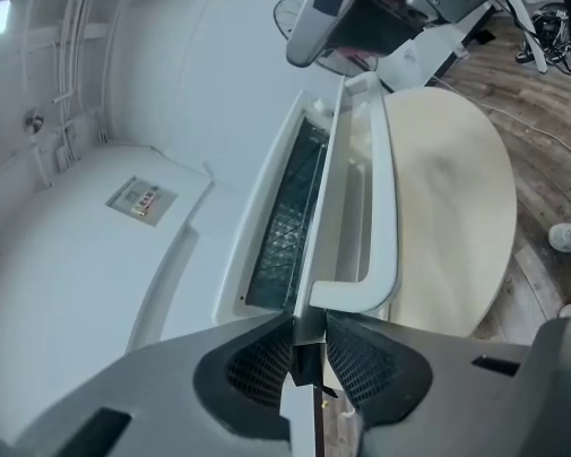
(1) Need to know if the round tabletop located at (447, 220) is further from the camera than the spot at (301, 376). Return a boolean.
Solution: false
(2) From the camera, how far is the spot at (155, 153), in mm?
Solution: 1734 millimeters
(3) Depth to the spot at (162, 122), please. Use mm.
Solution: 1503 millimeters
